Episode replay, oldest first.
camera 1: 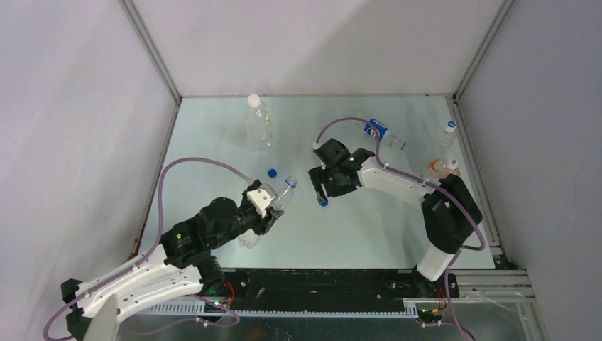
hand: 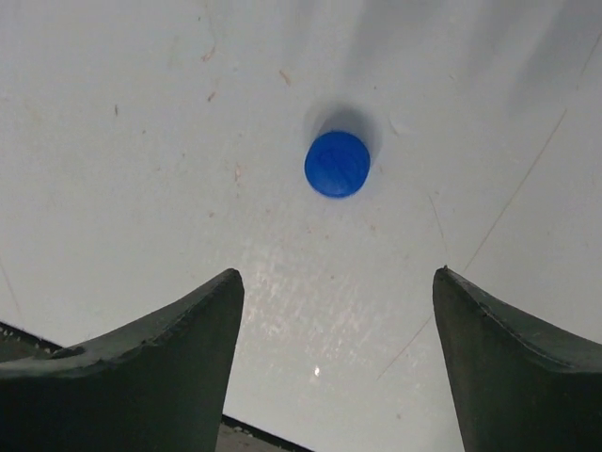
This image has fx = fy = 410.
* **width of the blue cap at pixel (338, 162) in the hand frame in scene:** 1.2 inches
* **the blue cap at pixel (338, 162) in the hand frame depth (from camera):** 7.4 inches
